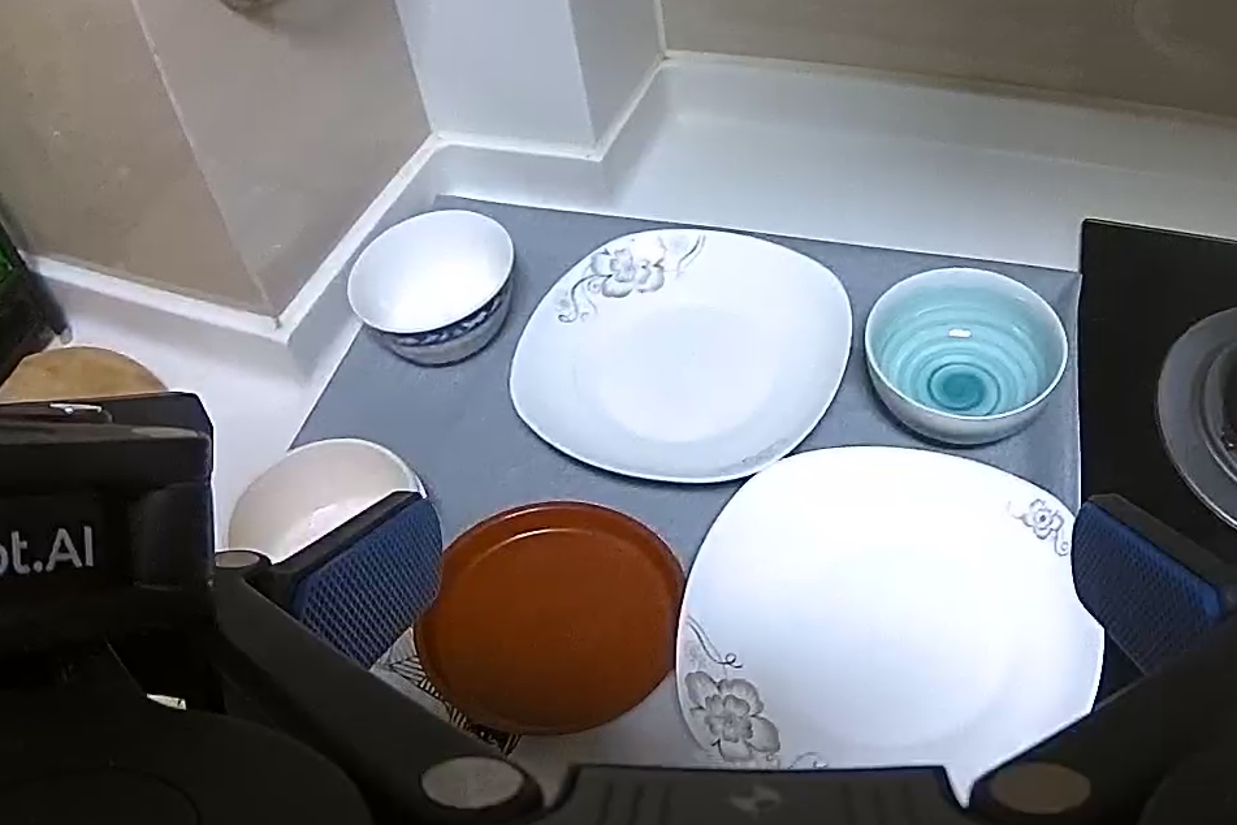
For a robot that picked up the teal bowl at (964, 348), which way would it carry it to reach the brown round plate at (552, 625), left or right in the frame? Left
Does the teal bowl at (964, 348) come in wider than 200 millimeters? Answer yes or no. No
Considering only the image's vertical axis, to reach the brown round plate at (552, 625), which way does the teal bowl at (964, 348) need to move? Down
